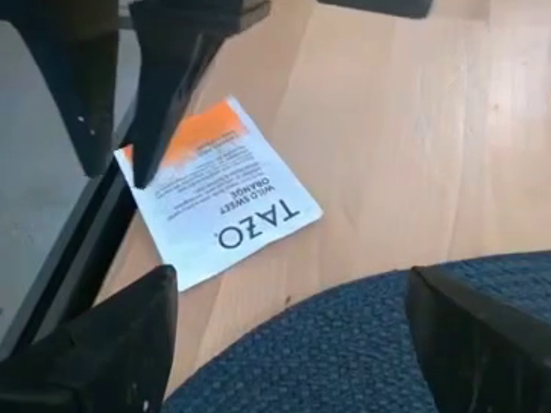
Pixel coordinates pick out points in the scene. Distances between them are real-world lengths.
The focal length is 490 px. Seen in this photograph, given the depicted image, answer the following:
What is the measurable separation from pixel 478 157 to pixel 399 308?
0.272 ft

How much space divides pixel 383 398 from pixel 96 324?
119mm

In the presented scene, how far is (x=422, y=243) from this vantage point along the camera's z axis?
0.199 metres

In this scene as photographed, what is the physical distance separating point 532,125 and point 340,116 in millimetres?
85

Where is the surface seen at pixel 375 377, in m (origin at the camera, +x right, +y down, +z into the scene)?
(0.034, 0.058, 0.169)

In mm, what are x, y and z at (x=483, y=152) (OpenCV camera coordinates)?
(90, -23, 223)

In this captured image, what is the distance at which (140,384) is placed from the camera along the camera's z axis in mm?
87

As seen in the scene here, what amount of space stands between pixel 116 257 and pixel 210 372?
6.8 centimetres

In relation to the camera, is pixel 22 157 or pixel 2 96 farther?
pixel 2 96

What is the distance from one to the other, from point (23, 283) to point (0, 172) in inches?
15.32

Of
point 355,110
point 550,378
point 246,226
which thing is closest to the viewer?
point 550,378

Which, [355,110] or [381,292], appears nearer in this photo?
[381,292]

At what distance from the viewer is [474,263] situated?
0.191 meters

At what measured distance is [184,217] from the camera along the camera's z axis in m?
0.214

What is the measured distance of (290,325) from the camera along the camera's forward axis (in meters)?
0.181

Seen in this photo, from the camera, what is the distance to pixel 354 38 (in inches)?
10.79

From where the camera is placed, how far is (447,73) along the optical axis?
25.2cm

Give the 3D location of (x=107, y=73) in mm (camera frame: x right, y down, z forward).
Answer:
(-63, -50, 181)

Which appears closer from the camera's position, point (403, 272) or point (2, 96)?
point (403, 272)

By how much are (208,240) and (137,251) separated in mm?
31

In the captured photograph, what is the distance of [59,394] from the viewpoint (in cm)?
5.9

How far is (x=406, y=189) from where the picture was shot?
0.215 metres

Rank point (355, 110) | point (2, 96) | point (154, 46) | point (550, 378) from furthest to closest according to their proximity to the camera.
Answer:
1. point (2, 96)
2. point (355, 110)
3. point (154, 46)
4. point (550, 378)
